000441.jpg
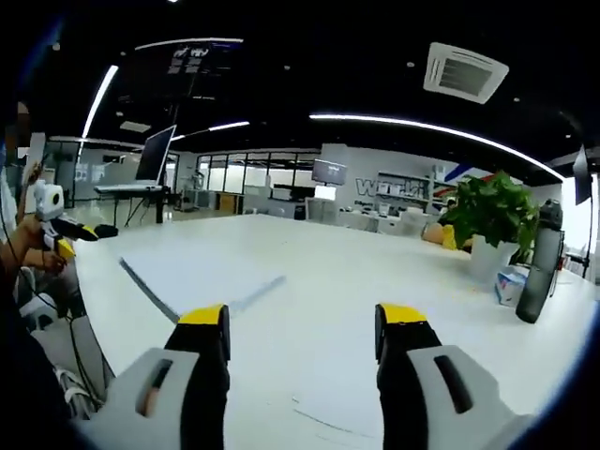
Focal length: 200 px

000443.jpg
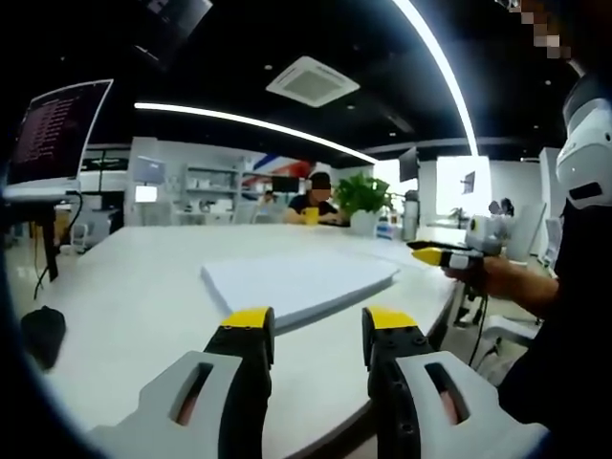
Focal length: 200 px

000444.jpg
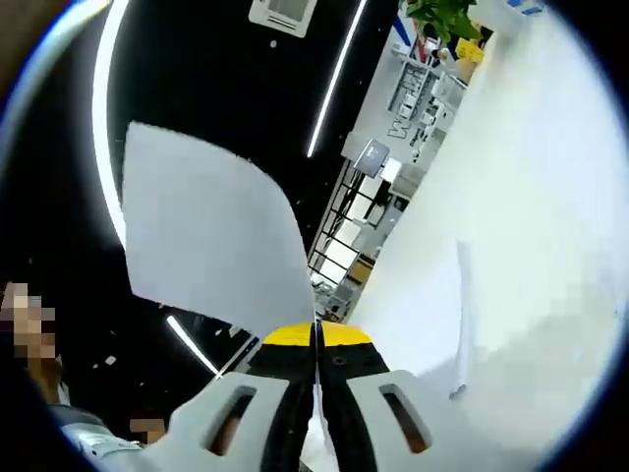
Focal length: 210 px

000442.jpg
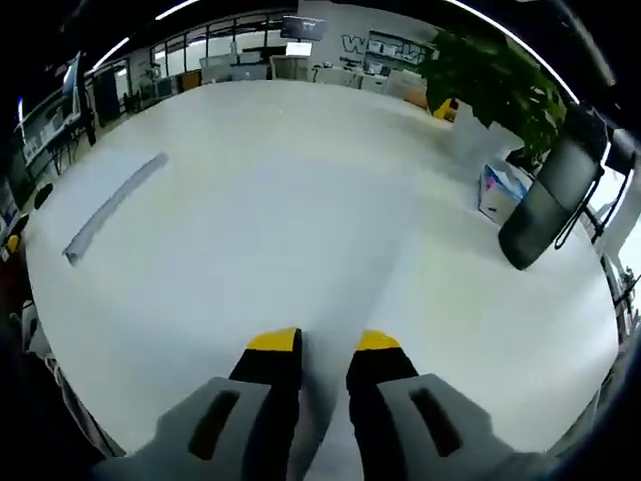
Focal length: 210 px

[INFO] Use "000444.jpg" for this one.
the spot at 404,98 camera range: 381cm.
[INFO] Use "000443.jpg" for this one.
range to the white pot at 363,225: 99cm.
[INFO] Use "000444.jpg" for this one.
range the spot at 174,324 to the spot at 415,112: 664cm.
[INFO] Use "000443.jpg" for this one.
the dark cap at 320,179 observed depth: 153cm.
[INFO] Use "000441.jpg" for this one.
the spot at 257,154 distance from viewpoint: 554cm.
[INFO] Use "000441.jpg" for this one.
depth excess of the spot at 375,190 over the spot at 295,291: 471cm.
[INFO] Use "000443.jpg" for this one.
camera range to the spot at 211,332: 17cm.
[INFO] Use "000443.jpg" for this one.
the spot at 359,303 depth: 26cm.
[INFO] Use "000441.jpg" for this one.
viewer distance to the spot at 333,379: 14cm.
